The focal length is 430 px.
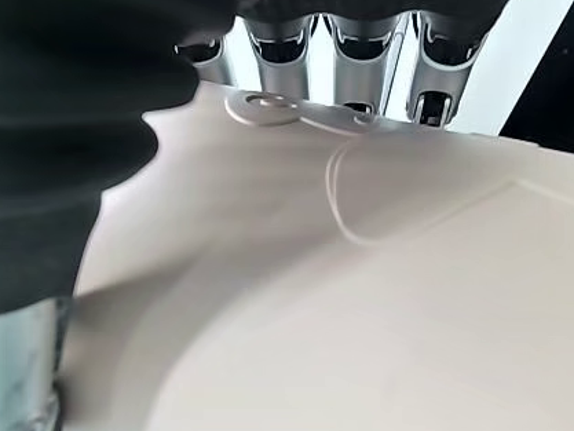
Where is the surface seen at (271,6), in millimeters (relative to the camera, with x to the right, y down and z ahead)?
(-3, -41, 83)

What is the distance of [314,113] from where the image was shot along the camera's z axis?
0.11 m

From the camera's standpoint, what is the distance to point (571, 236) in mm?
92

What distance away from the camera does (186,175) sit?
0.336ft

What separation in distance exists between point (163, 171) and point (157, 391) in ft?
0.16

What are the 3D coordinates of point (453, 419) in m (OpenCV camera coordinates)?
(0.032, 0.039, 0.082)

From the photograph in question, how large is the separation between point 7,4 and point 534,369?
0.328 feet

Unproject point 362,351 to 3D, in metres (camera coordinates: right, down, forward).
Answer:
(0.015, 0.027, 0.086)

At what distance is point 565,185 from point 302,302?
6.6 cm

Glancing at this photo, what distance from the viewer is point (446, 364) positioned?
0.276ft

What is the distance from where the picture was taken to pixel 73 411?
9.2 centimetres

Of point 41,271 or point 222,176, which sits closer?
point 41,271

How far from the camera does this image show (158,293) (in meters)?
0.09

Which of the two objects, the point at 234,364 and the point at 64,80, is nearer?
the point at 64,80

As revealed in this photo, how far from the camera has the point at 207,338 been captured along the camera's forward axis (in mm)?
89

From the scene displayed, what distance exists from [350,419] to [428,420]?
0.01m

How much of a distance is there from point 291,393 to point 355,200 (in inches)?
1.66

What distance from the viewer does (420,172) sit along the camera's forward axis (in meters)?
0.10

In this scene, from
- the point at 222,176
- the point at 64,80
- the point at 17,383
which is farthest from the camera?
the point at 222,176

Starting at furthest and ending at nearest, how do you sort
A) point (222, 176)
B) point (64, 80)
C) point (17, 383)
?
1. point (222, 176)
2. point (17, 383)
3. point (64, 80)

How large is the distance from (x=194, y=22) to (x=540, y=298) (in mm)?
83

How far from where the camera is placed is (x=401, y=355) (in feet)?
0.28

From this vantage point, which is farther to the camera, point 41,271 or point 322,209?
point 322,209
